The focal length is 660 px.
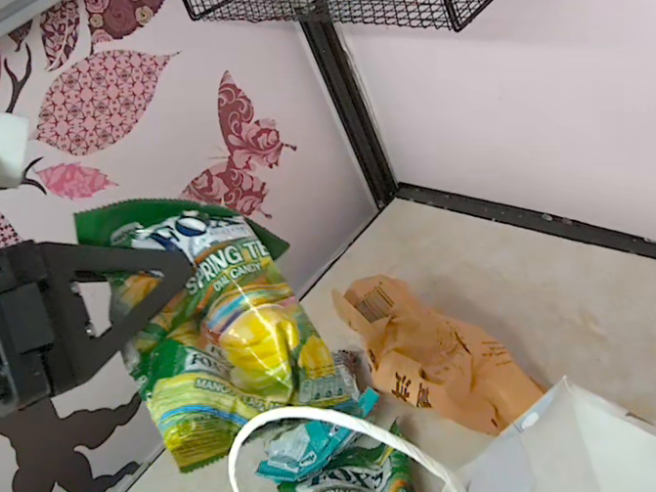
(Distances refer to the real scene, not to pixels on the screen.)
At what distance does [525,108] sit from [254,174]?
34.9 centimetres

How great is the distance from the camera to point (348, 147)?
0.947 m

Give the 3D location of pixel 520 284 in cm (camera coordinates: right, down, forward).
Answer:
(21.5, 3.6, 72.2)

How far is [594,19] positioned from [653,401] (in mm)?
330

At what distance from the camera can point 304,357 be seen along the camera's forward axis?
401 mm

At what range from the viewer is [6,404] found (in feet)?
1.069

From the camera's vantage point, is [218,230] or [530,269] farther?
[530,269]

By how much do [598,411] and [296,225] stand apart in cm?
64.8

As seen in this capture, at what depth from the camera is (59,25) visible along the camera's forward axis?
666mm

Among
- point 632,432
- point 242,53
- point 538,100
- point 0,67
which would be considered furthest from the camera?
point 242,53

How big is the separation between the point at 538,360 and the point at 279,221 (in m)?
0.395

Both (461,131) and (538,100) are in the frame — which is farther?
(461,131)

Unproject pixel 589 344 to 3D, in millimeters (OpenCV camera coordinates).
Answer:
(253, 86, 628)

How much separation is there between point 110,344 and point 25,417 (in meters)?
0.465

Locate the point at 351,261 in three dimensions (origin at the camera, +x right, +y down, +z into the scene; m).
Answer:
(0.034, 0.014, 0.871)

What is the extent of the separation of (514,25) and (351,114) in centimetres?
30.2

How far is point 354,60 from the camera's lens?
869mm

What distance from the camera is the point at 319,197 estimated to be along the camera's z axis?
93.0 centimetres

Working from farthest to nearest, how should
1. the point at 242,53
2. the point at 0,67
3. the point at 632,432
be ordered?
the point at 242,53 → the point at 0,67 → the point at 632,432

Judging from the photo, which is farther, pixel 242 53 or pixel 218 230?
pixel 242 53

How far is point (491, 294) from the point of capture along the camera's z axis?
72.7cm

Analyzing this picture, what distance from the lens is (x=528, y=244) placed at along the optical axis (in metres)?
0.759

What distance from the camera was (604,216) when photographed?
738 millimetres
